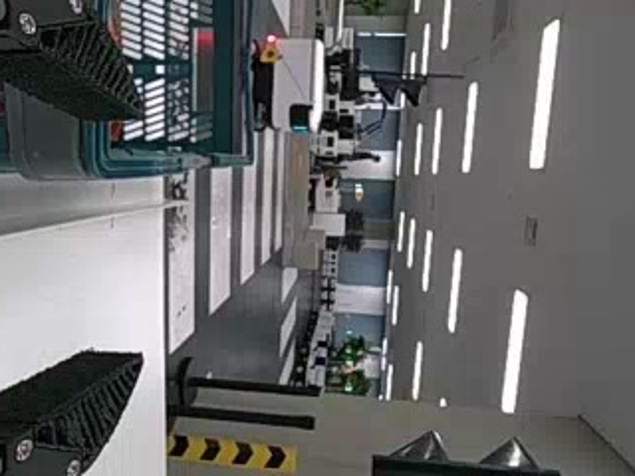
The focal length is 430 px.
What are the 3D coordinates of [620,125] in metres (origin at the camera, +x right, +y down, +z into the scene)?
(1.932, -0.719, 2.808)

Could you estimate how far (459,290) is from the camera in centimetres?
636.2

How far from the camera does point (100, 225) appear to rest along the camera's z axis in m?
0.47

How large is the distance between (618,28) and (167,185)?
3.07 m

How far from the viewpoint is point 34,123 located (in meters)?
0.19

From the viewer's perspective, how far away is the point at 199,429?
2547 millimetres

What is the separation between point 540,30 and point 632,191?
2.22 meters

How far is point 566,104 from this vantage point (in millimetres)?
3524

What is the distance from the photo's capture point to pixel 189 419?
258.7 centimetres

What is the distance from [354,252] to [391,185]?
7.027 ft

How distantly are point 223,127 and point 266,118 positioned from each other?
11.036 ft

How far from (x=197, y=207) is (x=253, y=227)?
171.4 cm

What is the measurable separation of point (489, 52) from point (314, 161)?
4724mm

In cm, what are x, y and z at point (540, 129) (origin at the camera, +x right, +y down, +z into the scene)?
(199.6, -97.2, 391.8)

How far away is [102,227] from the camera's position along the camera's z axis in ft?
1.55

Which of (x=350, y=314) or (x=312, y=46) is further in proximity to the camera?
(x=350, y=314)

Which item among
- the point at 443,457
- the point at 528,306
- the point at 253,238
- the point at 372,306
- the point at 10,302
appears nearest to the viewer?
the point at 10,302

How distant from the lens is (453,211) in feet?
23.12

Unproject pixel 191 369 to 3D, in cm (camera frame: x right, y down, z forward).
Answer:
(-86.1, 90.0, 289.6)

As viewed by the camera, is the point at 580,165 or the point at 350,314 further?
the point at 350,314

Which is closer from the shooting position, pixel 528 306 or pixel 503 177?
pixel 528 306

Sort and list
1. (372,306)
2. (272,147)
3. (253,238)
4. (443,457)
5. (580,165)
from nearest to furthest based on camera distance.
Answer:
(443,457) → (580,165) → (253,238) → (272,147) → (372,306)

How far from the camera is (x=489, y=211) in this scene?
5.27 metres
